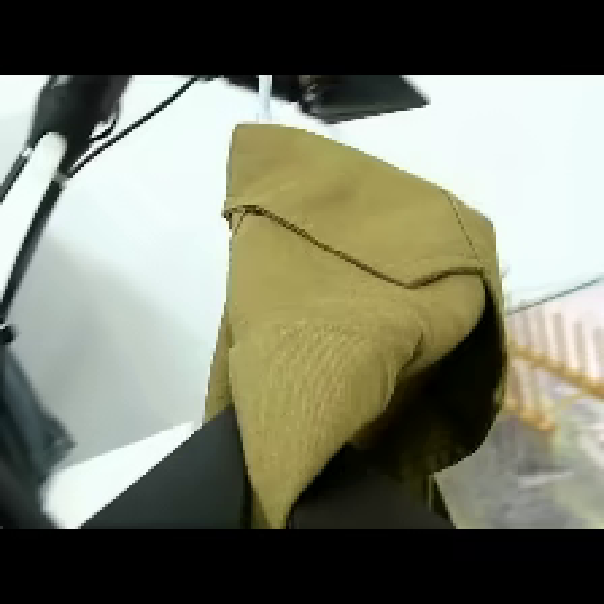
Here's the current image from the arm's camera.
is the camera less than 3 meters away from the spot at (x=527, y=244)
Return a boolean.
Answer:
True
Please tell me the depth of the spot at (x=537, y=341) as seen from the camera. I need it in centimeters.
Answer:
About 108.6 centimeters.
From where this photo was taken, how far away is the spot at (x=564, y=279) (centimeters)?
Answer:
About 121.9 centimeters.
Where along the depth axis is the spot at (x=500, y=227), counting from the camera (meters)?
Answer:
About 1.183 meters.
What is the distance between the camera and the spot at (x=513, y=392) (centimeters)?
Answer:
About 95.3 centimeters.
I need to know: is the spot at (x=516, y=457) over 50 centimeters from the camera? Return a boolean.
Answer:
True
